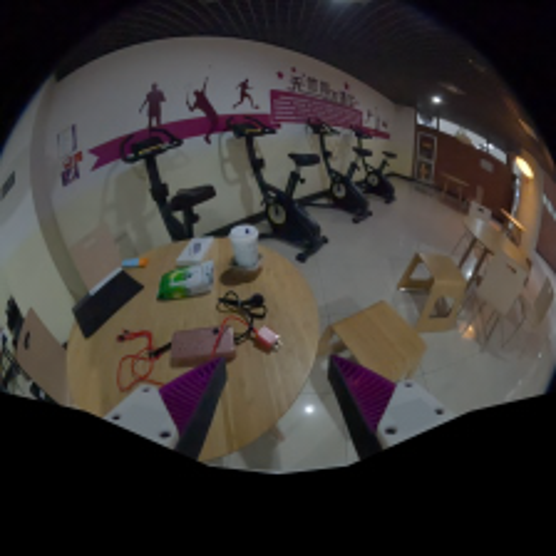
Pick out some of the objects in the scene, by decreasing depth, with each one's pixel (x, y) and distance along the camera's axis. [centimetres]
black exercise bike: [376, 182], 366.4 cm
black exercise bike: [343, 194], 295.4 cm
black exercise bike: [286, 217], 219.5 cm
black exercise bike: [160, 142], 128.8 cm
wooden stool: [448, 281], 112.4 cm
wooden stool: [376, 336], 88.3 cm
white box: [194, 251], 80.5 cm
green wipes package: [189, 281], 64.2 cm
white paper cup: [244, 239], 62.3 cm
black cable: [251, 309], 59.4 cm

